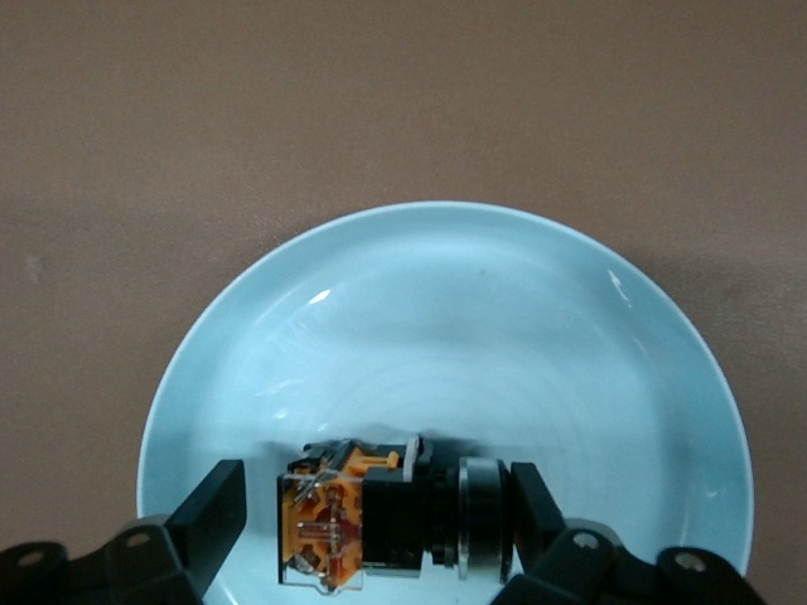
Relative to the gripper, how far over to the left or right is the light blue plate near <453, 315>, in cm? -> 2.5 cm to the right
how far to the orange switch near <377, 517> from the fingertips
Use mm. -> around 32 mm
